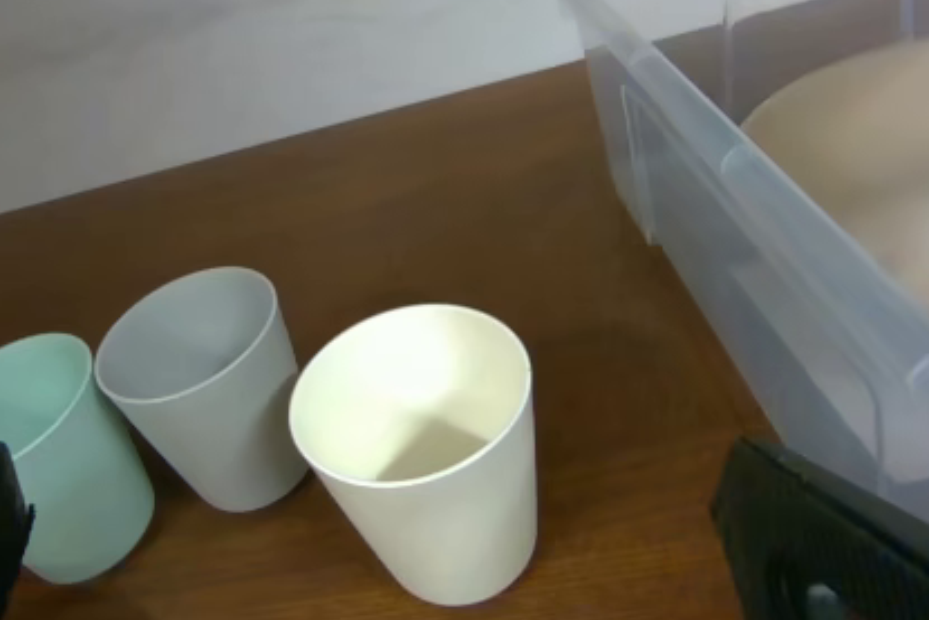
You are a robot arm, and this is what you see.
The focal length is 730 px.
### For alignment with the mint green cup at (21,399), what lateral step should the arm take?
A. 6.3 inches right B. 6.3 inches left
B

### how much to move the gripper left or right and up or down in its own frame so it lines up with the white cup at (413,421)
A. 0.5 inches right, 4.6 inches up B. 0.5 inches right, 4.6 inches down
B

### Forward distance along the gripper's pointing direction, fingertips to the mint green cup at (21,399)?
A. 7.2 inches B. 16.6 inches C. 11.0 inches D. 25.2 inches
A

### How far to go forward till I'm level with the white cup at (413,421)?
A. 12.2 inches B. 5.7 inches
B

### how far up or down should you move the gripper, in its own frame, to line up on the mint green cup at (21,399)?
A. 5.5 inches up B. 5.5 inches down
B

